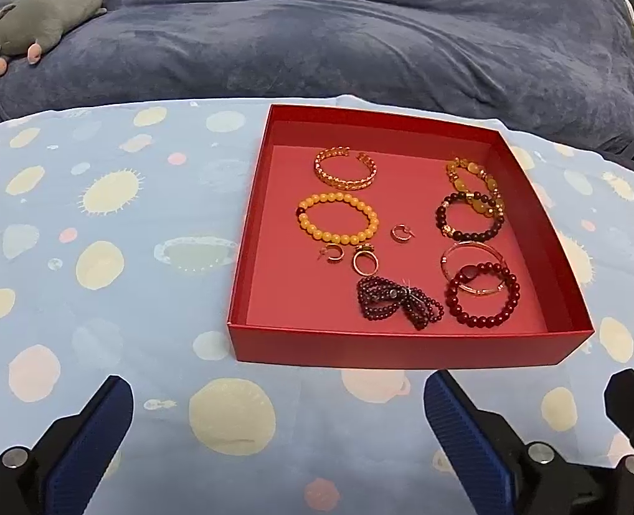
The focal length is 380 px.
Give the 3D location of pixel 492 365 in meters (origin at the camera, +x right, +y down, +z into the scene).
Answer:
(0.122, 0.073, 0.237)

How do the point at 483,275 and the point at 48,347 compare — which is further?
the point at 483,275

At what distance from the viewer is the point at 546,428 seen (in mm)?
214

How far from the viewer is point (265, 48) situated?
766 mm

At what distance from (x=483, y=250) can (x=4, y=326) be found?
40.6 cm

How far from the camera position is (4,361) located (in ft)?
0.685

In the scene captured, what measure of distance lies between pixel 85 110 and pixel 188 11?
26.64 inches

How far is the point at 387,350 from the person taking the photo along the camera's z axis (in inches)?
8.43

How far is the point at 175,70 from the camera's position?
0.761 metres

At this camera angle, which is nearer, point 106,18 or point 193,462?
point 193,462

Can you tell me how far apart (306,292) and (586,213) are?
34.4cm

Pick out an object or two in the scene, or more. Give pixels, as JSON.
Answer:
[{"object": "yellow-and-gold bead bracelet", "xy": [475, 179]}, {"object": "dark red bead bracelet", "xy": [483, 296]}, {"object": "gold chain bracelet", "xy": [345, 167]}, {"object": "yellow bead bracelet", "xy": [338, 218]}, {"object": "bunched purple bead strand", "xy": [397, 301]}, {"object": "thin gold bangle", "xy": [473, 260]}]

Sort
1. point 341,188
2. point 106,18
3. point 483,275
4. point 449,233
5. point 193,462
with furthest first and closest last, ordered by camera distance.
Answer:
point 106,18
point 341,188
point 449,233
point 483,275
point 193,462

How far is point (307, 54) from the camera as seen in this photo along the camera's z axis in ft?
2.540

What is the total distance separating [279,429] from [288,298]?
3.67 inches

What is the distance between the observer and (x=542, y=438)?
20.9 cm

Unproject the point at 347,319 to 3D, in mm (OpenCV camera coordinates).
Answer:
(21, 42, 261)

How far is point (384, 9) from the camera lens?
0.903 meters
